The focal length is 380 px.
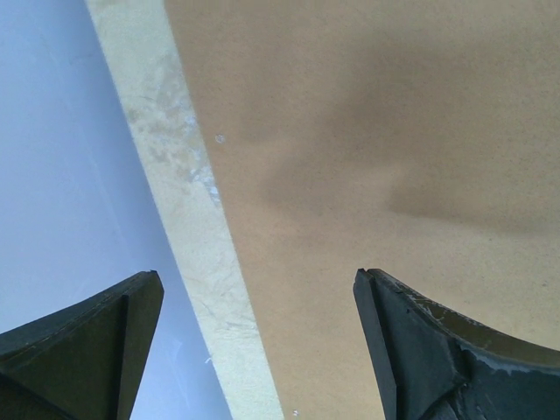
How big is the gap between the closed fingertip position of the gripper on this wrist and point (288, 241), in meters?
0.066

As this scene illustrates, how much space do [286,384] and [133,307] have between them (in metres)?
0.180

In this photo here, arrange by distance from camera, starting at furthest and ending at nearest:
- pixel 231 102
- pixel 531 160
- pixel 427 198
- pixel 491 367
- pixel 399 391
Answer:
pixel 231 102, pixel 427 198, pixel 531 160, pixel 399 391, pixel 491 367

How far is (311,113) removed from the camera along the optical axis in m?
0.176

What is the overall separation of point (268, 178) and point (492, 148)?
4.15 inches

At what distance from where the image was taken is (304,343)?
23.8 centimetres

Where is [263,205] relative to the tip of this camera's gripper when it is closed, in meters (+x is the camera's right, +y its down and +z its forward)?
(-0.001, -0.029, 0.063)

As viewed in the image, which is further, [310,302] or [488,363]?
[310,302]

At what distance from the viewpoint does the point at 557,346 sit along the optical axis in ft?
0.535

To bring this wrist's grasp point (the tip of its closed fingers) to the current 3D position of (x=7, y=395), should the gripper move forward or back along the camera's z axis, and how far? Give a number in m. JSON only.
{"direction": "back", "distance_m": 0.083}

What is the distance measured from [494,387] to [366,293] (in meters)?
0.087

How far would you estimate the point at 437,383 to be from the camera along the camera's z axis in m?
0.081

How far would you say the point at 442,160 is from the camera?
15.6 centimetres

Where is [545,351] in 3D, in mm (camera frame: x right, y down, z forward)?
(51, 27, 70)

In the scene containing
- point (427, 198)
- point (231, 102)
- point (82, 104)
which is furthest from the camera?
point (82, 104)

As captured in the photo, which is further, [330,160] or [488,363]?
[330,160]

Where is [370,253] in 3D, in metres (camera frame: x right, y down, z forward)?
(0.046, 0.022, 0.190)

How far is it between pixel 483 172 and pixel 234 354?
0.213m

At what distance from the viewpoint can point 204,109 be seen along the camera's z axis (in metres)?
0.205

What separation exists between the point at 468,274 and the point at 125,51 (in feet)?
0.712

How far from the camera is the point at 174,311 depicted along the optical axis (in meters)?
0.325

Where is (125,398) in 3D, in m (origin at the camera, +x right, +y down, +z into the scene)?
(-0.047, 0.057, 0.113)

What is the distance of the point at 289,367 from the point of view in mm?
256

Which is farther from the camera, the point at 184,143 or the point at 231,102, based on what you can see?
the point at 184,143

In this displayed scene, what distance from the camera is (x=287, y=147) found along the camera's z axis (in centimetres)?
18.9

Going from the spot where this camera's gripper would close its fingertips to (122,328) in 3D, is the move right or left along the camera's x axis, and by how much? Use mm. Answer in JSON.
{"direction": "left", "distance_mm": 39}

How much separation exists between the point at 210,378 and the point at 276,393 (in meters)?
0.086
